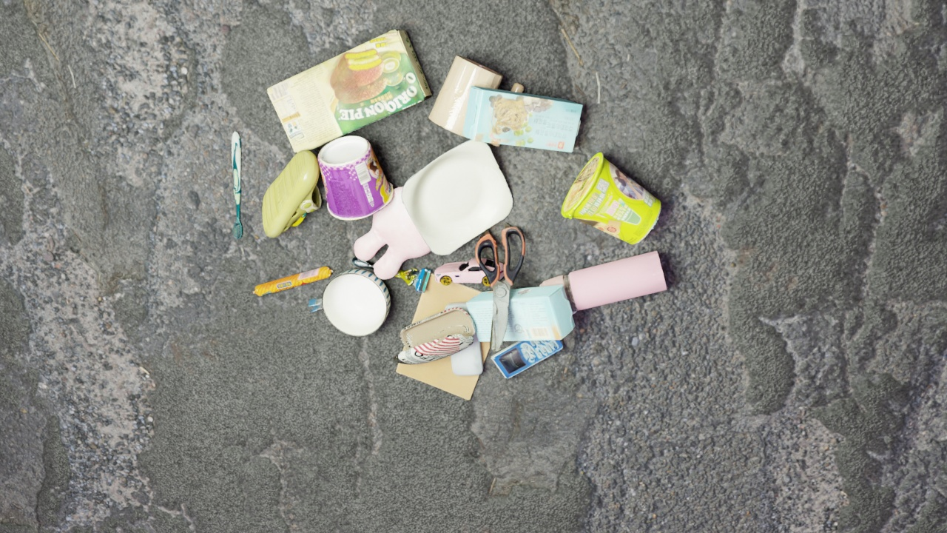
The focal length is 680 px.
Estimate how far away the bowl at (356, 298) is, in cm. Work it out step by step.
Edges: (321, 302), (390, 302)
Real span across the line of sight ≈ 12.0 cm
Span in the image = 390 - 321 = 69 px
Depth = focal length · real span / span in the image = 680 · 12.0 / 69 = 118.3 cm
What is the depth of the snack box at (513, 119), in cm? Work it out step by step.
Edges: (466, 110), (579, 128)
Real span across the line of sight ≈ 17.2 cm
Span in the image = √((579 - 466)² + (128 - 110)²) = 114 px
Depth = focal length · real span / span in the image = 680 · 17.2 / 114 = 102.6 cm
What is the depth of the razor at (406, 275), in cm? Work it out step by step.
Edges: (351, 262), (431, 274)
Real span across the line of sight ≈ 14.0 cm
Span in the image = √((431 - 351)² + (274 - 262)²) = 81 px
Depth = focal length · real span / span in the image = 680 · 14.0 / 81 = 117.5 cm
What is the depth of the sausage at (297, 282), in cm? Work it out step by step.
Edges: (253, 292), (332, 270)
Real span across the line of sight ≈ 14.7 cm
Span in the image = √((332 - 253)² + (292 - 270)²) = 82 px
Depth = focal length · real span / span in the image = 680 · 14.7 / 82 = 121.9 cm
